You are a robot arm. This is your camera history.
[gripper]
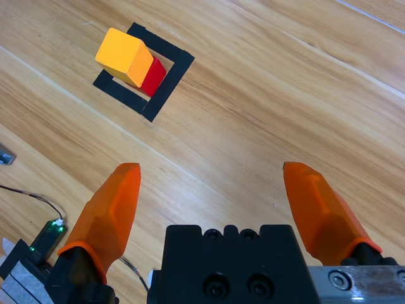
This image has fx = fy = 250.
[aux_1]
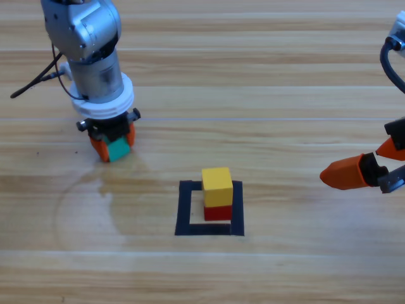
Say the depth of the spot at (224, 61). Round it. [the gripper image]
Close to 13 inches.
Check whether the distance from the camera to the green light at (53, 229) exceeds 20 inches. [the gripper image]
nope
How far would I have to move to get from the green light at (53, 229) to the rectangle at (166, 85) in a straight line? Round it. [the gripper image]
They're about 9 inches apart.
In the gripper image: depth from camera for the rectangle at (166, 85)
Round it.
Its depth is about 13 inches.
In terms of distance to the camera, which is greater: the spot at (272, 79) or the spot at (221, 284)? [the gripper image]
Farther: the spot at (272, 79)
